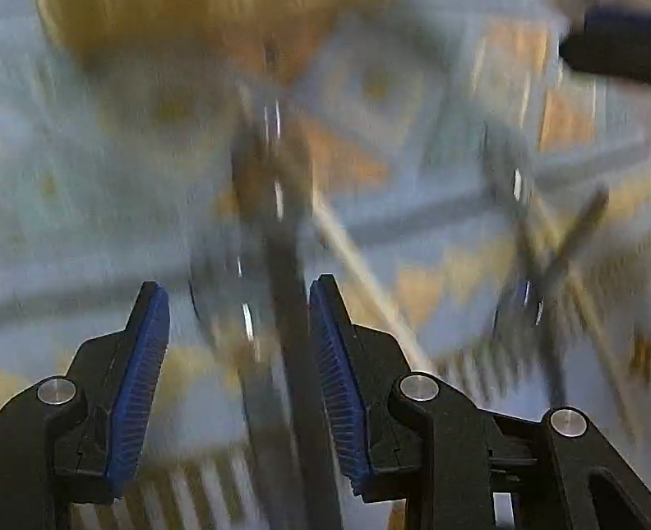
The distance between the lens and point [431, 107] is 10.2 in.
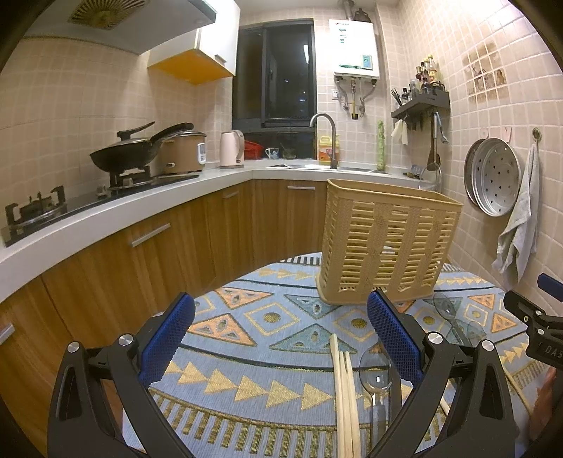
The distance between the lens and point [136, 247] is 16.6 in.
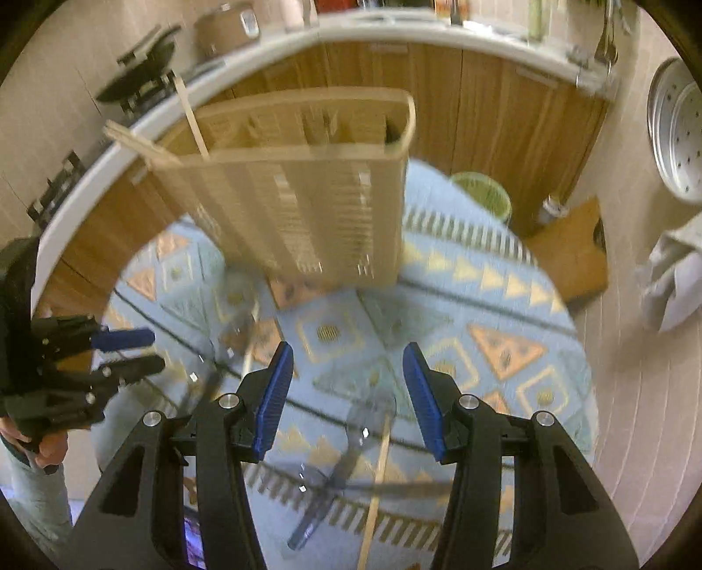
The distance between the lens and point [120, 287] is 11.4 in.
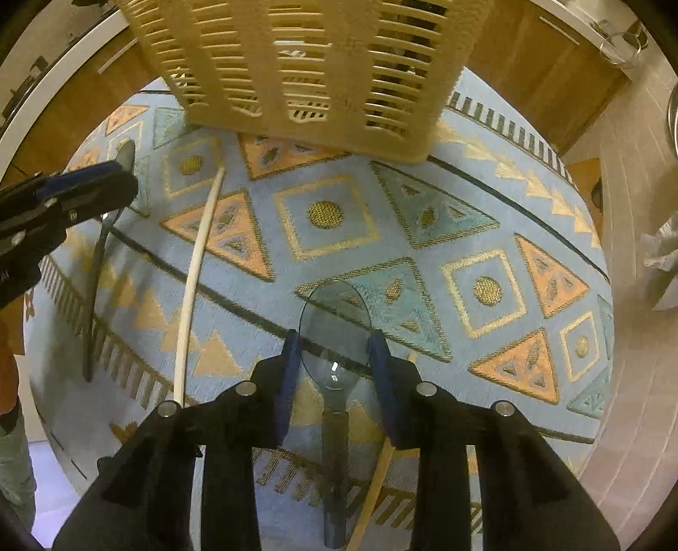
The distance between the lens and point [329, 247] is 5.7 in.
